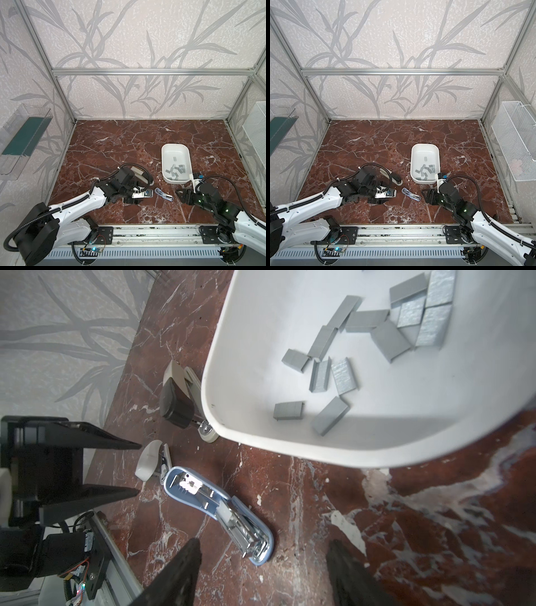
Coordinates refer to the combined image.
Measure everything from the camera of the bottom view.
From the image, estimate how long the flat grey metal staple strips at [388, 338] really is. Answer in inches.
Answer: 1.0 inches
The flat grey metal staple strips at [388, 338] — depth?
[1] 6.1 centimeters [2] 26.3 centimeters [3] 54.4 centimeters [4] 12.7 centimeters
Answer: 4
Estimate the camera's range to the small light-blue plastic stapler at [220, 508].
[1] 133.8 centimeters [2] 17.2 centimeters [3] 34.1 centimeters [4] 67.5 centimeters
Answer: 2
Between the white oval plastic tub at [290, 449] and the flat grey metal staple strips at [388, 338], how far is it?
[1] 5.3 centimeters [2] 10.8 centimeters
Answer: 2
